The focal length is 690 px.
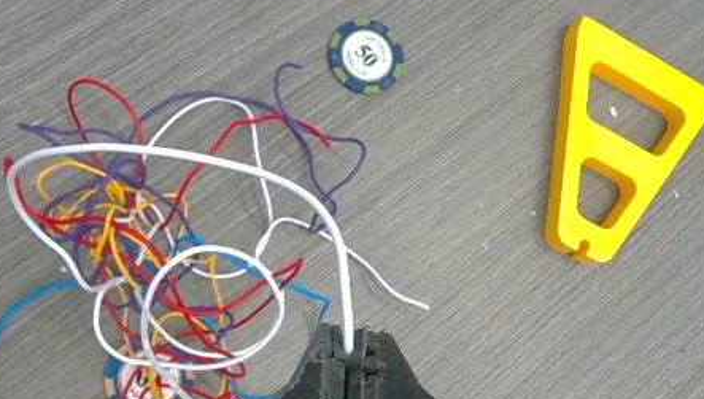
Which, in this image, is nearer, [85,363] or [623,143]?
[85,363]

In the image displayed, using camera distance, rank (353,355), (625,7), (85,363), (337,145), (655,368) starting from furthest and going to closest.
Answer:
(625,7), (655,368), (337,145), (85,363), (353,355)

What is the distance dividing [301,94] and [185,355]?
0.142 metres

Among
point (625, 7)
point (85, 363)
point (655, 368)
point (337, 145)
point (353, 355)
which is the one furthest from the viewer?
point (625, 7)

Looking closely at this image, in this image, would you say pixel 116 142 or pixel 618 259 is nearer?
pixel 116 142

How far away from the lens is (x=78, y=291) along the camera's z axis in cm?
31.7

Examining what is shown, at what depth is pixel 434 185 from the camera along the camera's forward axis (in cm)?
36.6

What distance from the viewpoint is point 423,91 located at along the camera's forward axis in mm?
373

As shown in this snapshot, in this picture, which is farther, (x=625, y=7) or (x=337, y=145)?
(x=625, y=7)

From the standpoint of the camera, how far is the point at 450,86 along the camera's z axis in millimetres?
377

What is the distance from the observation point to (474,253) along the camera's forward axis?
0.366 metres

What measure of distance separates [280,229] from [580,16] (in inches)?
8.48

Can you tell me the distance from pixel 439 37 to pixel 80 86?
0.185 meters

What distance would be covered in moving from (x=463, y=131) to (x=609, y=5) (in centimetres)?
12.4

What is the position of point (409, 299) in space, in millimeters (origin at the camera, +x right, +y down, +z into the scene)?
(30, 52, 353)

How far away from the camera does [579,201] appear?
0.382 metres

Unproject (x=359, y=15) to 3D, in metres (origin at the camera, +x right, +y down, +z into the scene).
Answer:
(0.004, -0.097, 0.371)

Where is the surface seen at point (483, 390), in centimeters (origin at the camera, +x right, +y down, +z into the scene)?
(7.0, 10.1, 35.5)

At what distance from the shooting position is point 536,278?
37.2 cm

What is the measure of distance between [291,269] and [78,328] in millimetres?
102

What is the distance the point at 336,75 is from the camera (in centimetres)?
36.2

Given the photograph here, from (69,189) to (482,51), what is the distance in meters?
0.226

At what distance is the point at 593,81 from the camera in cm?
39.7
